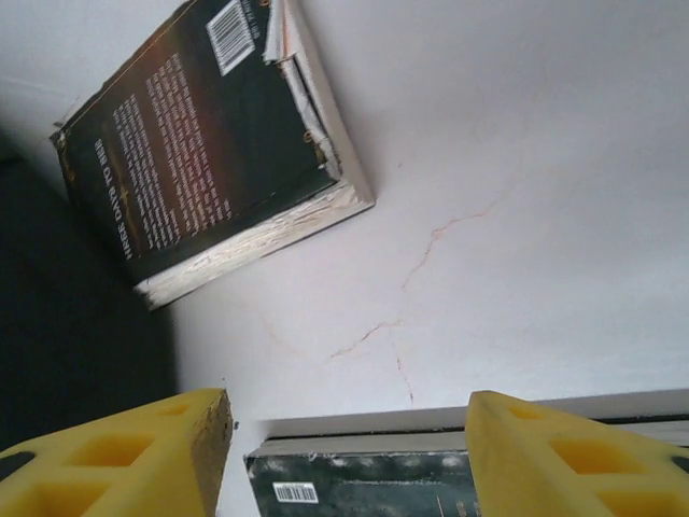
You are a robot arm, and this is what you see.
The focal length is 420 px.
From where this photo was taken, how far away is the point at (669, 256), in centimetres? Just the number.
14.3
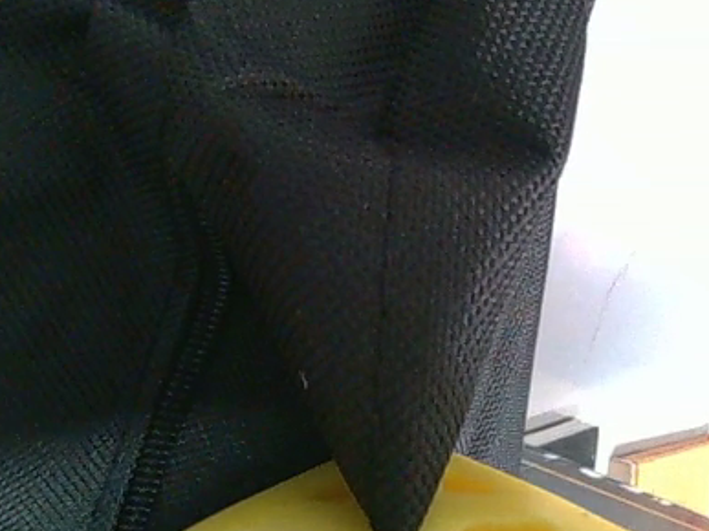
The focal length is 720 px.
From where this photo was taken, how far away is the point at (411, 467), in centimetres? Just the number.
6.9
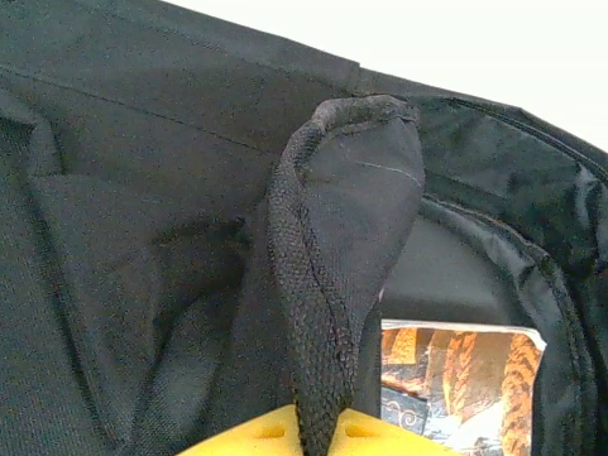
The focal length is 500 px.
From where this photo was taken, how far away is the point at (309, 8), in centimetres? Just the number.
37.1
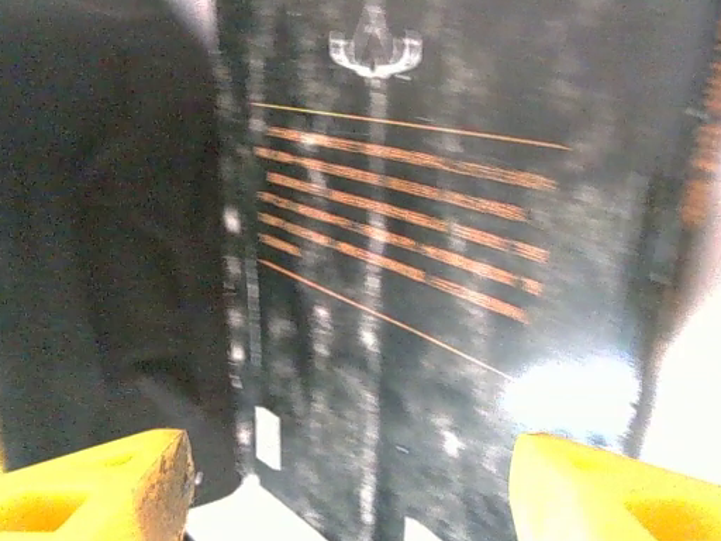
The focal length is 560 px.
From where this photo was taken, how far away is the point at (624, 117), in centimetres? Just the number.
9.3
